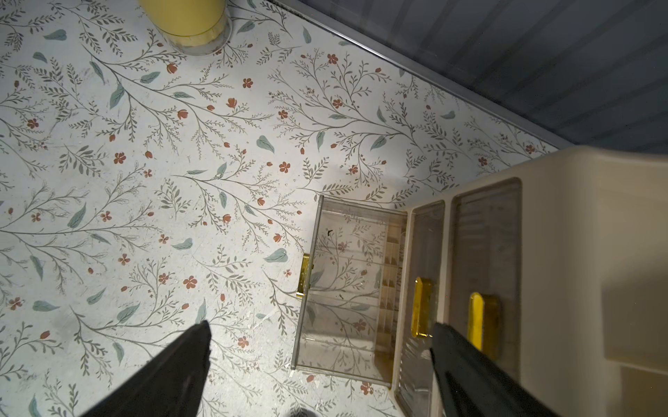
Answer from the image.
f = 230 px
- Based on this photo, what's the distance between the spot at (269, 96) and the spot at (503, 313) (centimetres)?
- 37.4 centimetres or so.
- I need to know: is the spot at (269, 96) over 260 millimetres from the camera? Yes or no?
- yes
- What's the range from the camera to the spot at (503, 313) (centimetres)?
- Its depth is about 13.7 centimetres.
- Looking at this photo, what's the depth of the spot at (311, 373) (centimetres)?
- Somewhere near 31.7 centimetres.
